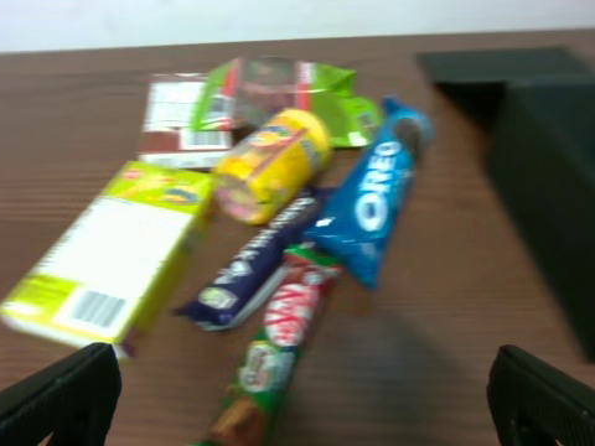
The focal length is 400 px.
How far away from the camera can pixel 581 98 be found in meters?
0.299

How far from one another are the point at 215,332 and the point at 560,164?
0.237 meters

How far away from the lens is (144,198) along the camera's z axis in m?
0.298

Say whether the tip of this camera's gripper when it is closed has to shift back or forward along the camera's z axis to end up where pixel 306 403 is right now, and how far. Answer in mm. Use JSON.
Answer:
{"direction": "forward", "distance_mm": 122}

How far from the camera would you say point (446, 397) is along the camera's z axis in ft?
0.709

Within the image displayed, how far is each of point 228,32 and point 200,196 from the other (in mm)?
378

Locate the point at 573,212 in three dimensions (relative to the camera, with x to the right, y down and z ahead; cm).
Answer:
(16.4, -0.6, 23.5)

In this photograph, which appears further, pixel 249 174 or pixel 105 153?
pixel 105 153

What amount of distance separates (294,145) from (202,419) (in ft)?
0.616

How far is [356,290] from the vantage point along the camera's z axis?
266 mm

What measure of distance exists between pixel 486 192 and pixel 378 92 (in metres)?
0.184

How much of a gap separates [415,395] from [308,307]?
76 mm

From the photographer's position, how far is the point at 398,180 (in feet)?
0.951

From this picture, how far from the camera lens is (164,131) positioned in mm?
347

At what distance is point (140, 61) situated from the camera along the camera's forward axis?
1.746 feet

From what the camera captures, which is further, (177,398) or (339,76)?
(339,76)

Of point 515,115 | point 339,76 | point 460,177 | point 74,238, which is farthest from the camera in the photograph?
point 339,76

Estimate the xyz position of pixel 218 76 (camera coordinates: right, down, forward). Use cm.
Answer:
(-7.9, -14.8, 40.6)

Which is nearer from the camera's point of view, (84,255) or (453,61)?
(84,255)

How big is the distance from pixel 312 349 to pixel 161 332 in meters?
0.095

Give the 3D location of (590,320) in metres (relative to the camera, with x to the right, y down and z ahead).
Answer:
(0.165, 0.055, 0.222)

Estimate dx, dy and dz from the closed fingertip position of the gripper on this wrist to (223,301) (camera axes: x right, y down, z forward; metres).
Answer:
(-0.043, 0.012, 0.142)

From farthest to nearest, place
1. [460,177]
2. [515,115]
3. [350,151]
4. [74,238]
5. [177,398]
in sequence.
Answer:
[350,151] → [460,177] → [515,115] → [74,238] → [177,398]

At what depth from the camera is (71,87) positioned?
488mm

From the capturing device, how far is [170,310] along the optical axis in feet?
0.857

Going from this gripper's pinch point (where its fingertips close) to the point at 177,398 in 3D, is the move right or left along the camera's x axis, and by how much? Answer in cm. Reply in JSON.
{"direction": "left", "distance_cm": 6.6}

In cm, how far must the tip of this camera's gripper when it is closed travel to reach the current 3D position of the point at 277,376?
12.3
